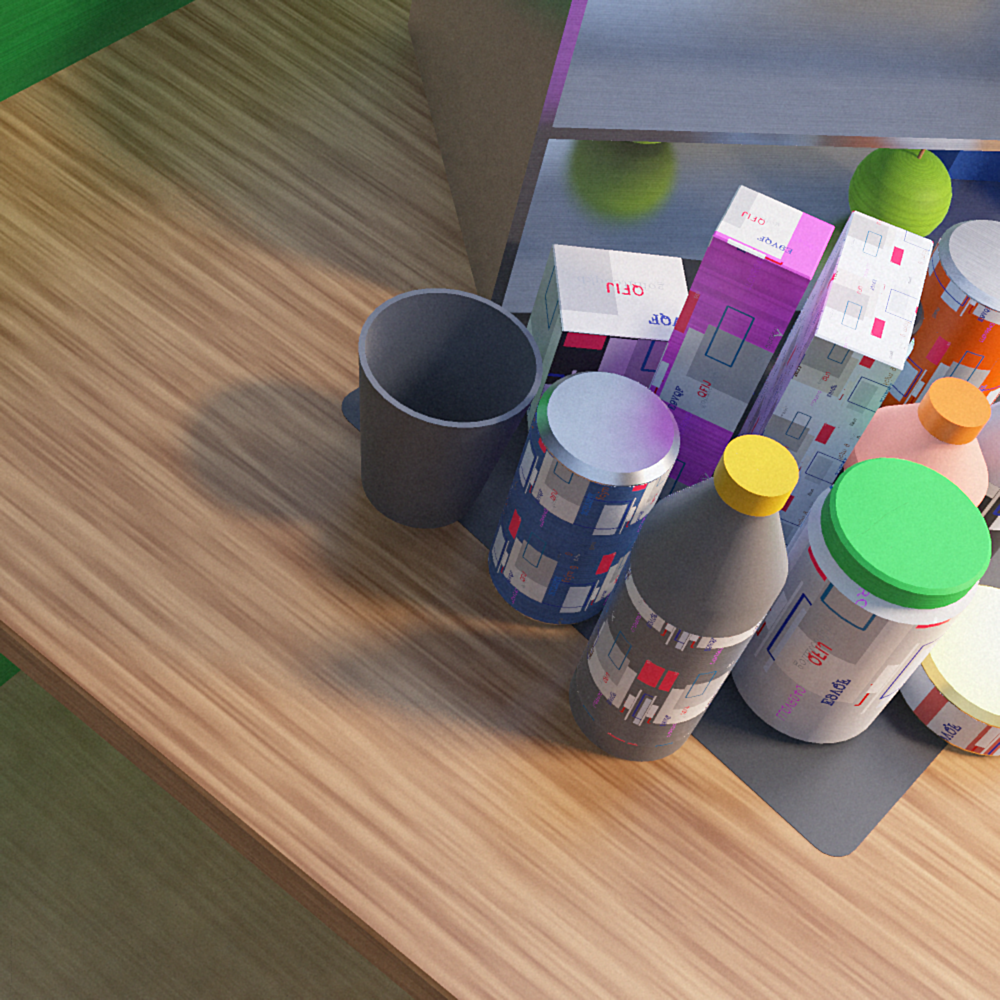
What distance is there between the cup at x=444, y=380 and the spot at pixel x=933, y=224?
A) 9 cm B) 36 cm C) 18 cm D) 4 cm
B) 36 cm
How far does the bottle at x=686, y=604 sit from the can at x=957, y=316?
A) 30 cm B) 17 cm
A) 30 cm
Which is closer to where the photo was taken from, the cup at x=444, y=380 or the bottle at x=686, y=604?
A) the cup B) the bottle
B) the bottle
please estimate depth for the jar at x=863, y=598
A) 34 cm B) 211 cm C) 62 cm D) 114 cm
C) 62 cm
